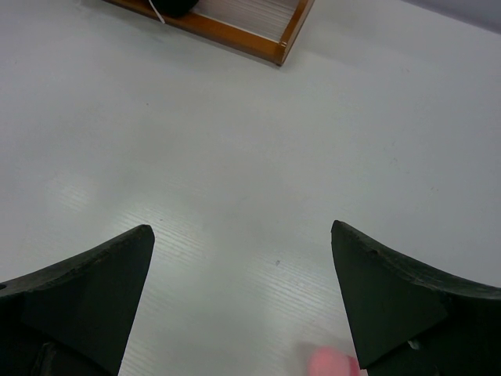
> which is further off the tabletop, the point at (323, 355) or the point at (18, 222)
The point at (323, 355)
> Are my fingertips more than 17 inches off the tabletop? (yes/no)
No
